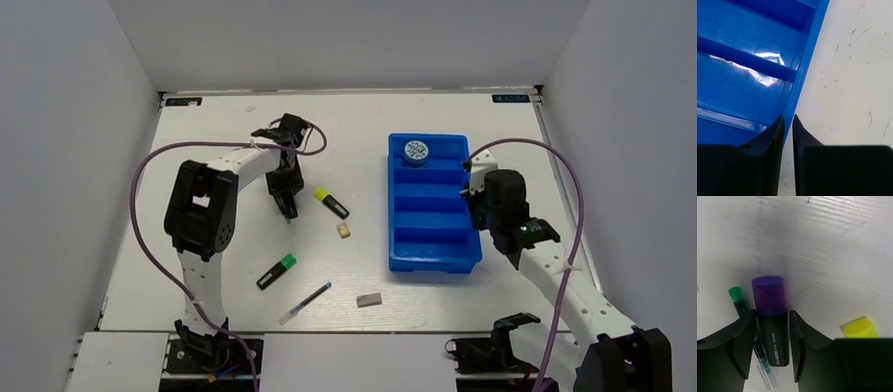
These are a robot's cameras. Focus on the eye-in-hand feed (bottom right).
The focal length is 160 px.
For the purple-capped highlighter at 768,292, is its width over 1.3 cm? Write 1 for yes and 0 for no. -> 1
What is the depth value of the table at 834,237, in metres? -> The table at 834,237 is at a depth of 0.119 m.
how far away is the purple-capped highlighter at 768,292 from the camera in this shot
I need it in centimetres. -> The purple-capped highlighter at 768,292 is at a depth of 12.5 cm.
